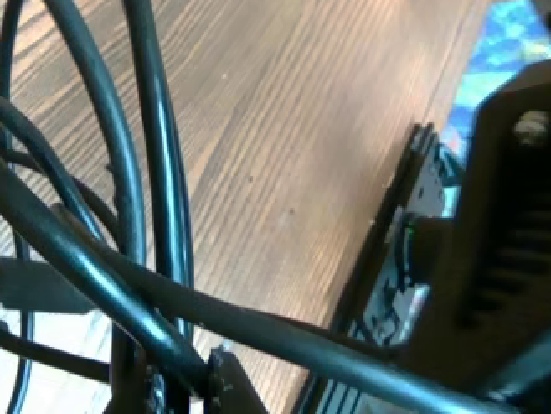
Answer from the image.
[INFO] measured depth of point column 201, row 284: 13.5 inches.
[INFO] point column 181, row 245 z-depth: 3.4 inches.
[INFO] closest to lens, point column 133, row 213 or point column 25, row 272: Point column 133, row 213.
